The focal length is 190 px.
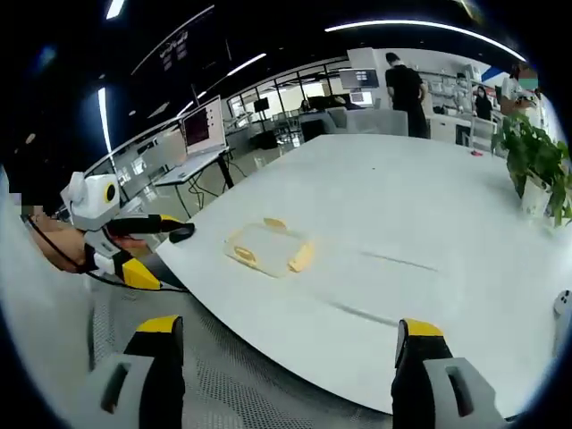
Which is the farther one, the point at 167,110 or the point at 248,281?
the point at 167,110

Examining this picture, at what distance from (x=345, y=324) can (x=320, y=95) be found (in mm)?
5065

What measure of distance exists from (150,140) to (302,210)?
5.607 metres

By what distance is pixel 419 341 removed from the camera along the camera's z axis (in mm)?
61

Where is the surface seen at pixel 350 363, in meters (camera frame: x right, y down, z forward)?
(0.074, 0.158, 0.169)

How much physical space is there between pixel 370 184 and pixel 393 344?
411mm

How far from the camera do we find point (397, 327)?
0.185 m

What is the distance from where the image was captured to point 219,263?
0.374 m

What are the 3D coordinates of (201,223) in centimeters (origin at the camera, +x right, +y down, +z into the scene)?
(-26.6, -1.3, 54.3)

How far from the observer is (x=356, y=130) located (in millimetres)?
1110

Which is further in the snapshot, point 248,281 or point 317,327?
point 248,281

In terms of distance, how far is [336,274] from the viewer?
0.280 metres

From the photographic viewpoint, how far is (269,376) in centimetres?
18.4

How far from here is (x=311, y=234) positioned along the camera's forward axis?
0.372m

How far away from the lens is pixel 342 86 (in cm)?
208.6

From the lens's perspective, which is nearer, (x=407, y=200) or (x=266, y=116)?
(x=407, y=200)

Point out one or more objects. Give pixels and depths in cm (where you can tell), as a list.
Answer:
- mesh chair seat [268,384]
- container [268,247]: 37.4 cm
- table [429,206]: 33.8 cm

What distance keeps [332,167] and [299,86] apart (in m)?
4.763
